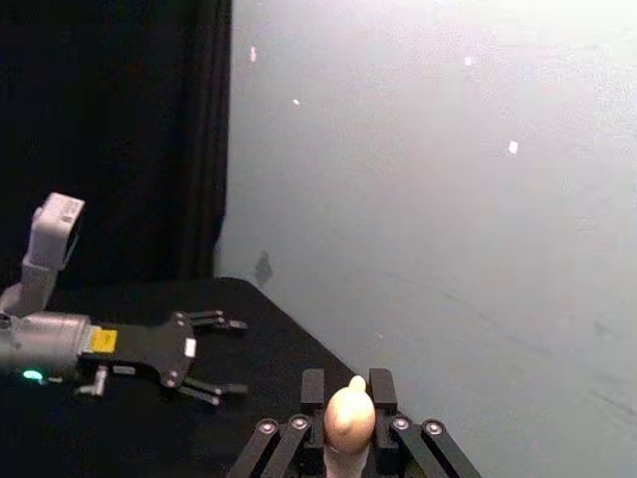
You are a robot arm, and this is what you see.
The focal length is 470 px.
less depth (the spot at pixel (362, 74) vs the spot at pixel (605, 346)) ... the spot at pixel (605, 346)
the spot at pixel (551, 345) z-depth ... 44.7 centimeters
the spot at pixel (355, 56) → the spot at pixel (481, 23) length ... 21.4 centimeters
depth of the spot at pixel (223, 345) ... 71.9 centimeters
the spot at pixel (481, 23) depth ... 49.4 centimeters
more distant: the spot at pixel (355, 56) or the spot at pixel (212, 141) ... the spot at pixel (212, 141)
